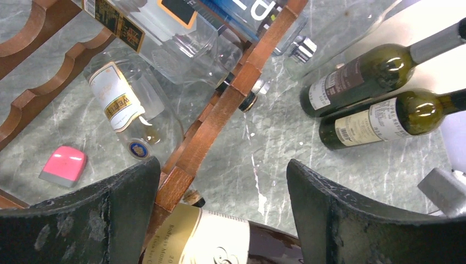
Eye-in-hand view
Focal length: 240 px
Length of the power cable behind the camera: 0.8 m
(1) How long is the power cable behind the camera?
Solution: 0.8 m
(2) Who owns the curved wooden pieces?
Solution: The photo can't show who owns them.
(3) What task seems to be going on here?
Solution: The gripper seems to be placing bottles in a wooden rack or taking them out.
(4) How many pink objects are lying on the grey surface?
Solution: One.
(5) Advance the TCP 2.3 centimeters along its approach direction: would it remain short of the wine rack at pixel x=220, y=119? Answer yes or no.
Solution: yes
